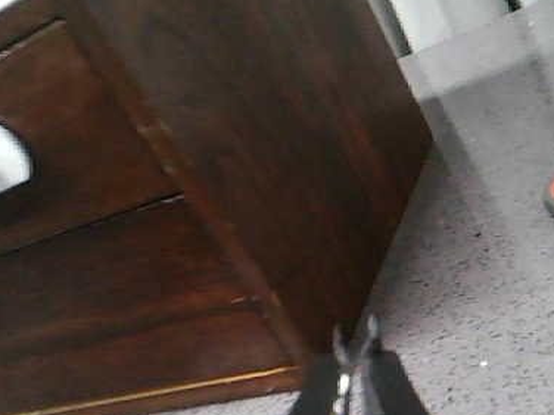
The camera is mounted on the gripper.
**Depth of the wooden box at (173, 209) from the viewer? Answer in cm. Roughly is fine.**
31 centimetres.

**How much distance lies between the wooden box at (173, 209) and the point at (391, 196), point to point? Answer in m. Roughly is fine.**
0.17 metres.

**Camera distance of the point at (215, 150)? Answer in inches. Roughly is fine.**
12 inches.

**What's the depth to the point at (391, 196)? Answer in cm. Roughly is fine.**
44 centimetres.

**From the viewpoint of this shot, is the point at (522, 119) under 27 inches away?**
Yes.

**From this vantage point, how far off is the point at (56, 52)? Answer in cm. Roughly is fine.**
29 centimetres.

